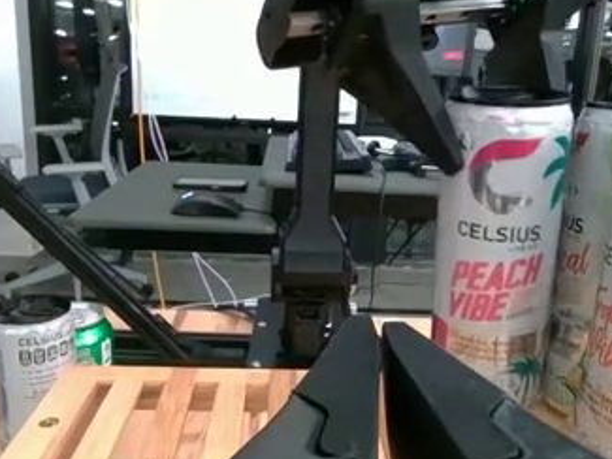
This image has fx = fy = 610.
Question: Which of these two is further from the camera: the surface at (91,328), the Peach Vibe can at (503,256)?
Answer: surface at (91,328)

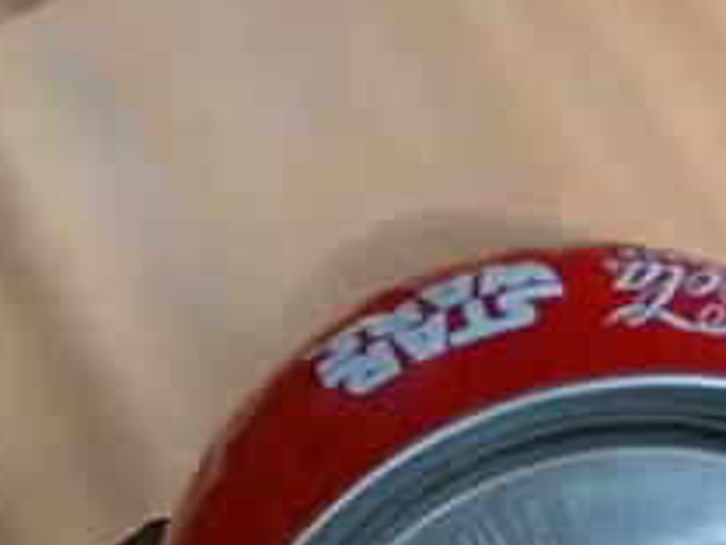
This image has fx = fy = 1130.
Question: Which of these two is further from the camera: the surface at (162,29), the surface at (434,532)?
Answer: surface at (162,29)

